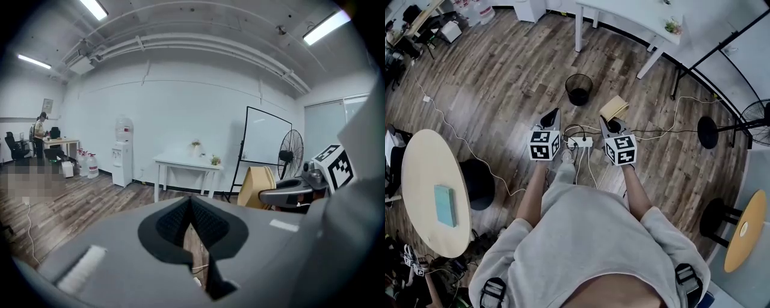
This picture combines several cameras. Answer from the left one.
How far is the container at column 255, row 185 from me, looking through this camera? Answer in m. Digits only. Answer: 0.16
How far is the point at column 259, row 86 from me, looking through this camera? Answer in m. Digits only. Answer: 1.55
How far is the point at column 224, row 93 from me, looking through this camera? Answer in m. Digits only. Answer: 1.56
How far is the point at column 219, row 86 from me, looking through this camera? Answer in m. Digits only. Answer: 1.54
